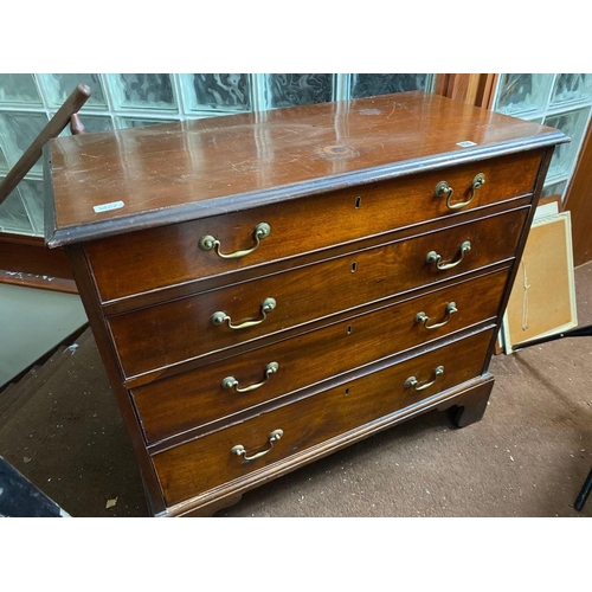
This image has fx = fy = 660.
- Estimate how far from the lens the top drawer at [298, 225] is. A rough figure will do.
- around 1079 millimeters
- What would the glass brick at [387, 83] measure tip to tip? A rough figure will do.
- around 190 millimeters
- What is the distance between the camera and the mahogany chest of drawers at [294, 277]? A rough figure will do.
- around 1127 millimeters
